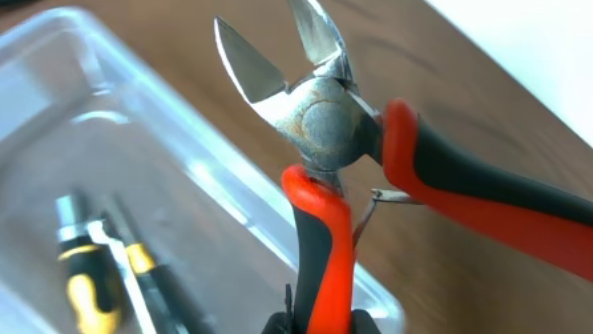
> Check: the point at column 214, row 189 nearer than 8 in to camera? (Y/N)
N
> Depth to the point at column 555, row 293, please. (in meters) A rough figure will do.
approximately 0.41 m
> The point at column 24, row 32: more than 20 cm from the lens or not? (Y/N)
Y
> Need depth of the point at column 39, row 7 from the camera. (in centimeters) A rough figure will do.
approximately 40 cm
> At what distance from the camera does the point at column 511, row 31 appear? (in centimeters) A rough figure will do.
approximately 44 cm
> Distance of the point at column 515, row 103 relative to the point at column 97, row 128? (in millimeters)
approximately 422 mm
